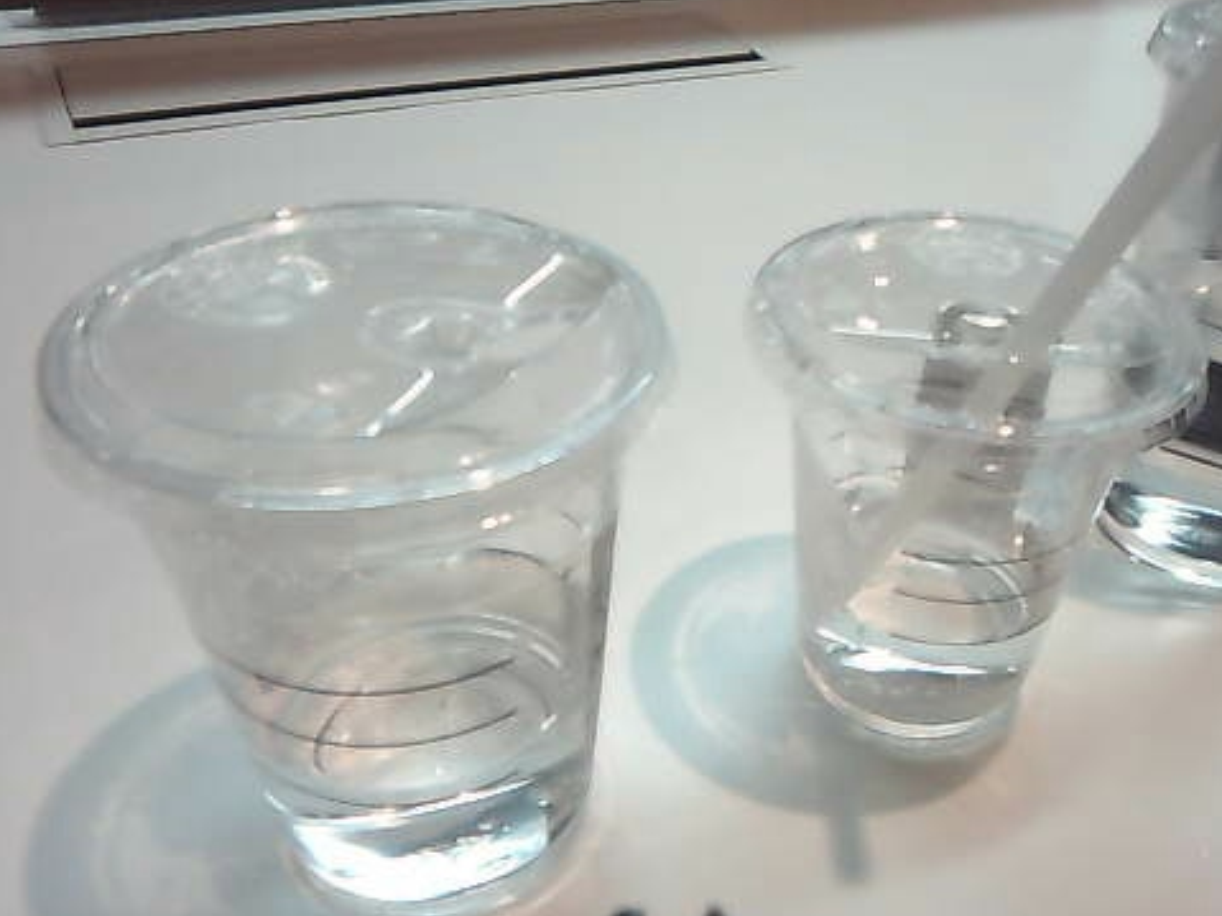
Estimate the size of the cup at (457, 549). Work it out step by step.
True size ≈ 12.8 cm
Edge pixels: (273, 217), (588, 786)
Apparent size = √((588 - 273)² + (786 - 217)²) = 650 px
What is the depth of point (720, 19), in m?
0.780
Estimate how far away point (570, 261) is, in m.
0.210
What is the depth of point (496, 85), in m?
0.649
